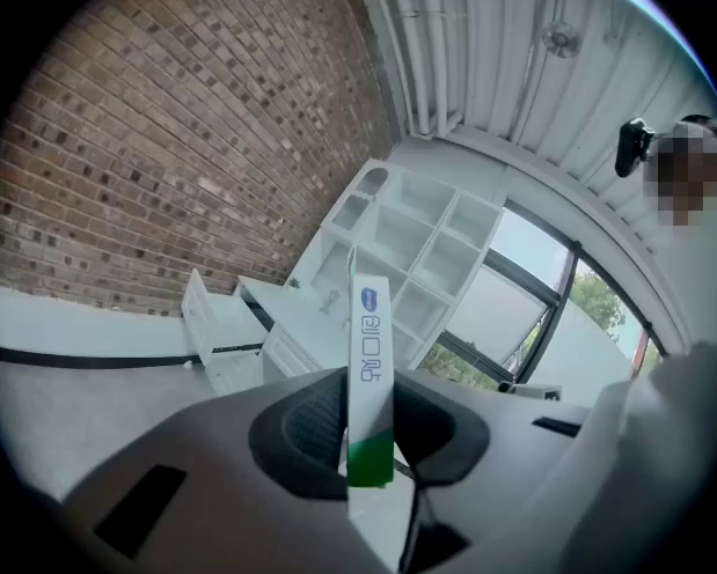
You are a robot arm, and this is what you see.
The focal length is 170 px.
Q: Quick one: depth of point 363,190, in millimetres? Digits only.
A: 1116
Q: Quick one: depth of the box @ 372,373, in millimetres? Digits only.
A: 92
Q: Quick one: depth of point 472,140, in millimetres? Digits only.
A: 1136
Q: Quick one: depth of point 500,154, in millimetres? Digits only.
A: 1060
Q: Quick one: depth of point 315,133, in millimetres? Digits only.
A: 834
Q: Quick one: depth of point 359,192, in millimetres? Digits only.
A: 1104
